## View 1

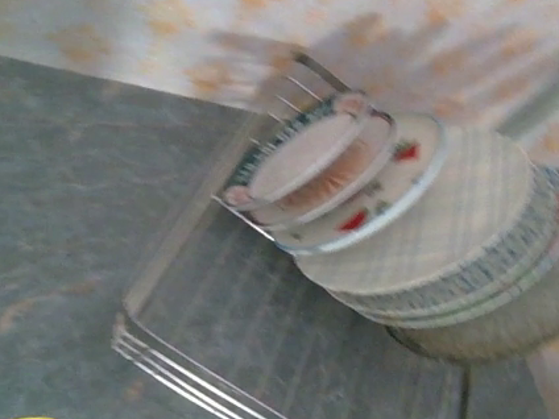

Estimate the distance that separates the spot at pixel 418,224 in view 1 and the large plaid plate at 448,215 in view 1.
0.030 m.
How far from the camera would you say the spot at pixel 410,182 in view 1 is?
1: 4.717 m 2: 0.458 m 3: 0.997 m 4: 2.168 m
2
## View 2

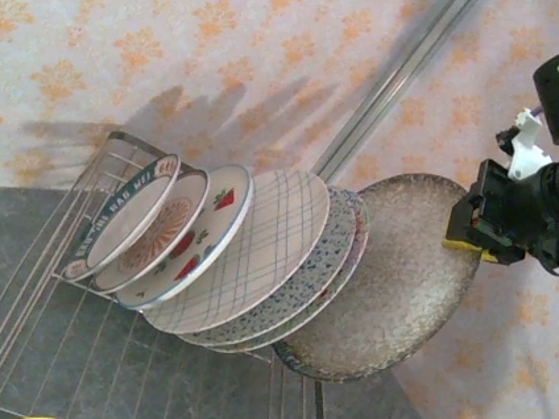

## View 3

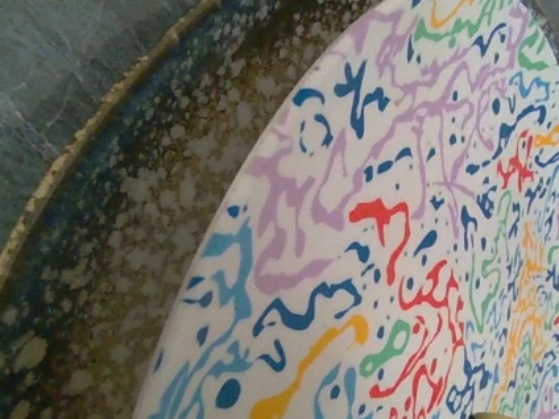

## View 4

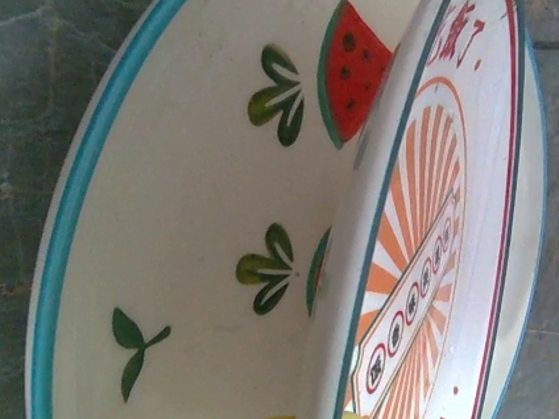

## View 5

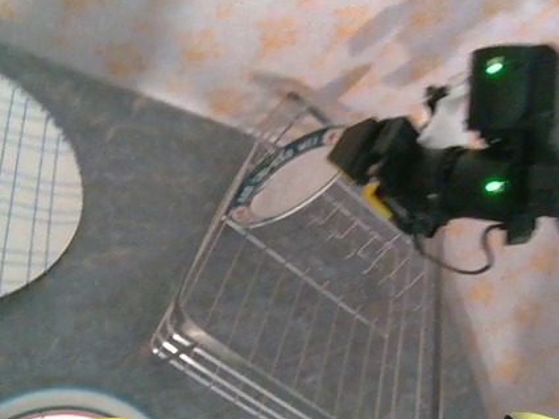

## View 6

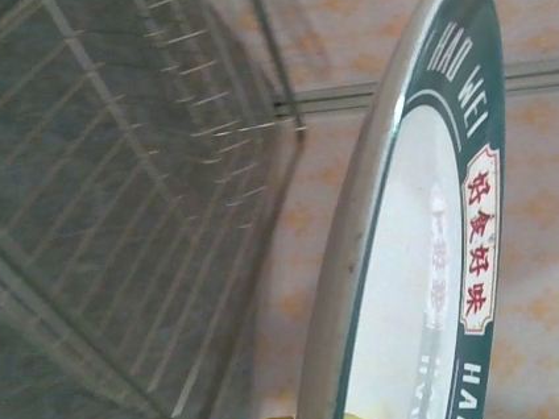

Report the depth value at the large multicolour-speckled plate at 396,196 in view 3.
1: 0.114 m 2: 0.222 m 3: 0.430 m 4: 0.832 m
1
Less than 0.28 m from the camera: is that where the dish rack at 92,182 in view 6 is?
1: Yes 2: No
2
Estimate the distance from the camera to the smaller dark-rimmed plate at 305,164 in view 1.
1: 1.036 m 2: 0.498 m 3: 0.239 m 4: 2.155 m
2
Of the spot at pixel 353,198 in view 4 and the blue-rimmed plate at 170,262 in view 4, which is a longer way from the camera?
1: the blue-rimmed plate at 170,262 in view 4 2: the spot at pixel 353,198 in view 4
1
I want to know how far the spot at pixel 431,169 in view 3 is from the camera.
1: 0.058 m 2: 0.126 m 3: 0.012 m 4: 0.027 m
2
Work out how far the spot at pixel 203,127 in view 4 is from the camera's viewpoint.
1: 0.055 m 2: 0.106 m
2
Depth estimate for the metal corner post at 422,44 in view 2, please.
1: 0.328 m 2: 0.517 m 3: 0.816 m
3
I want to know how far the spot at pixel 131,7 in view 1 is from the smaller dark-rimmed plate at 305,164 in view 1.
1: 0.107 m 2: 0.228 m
2
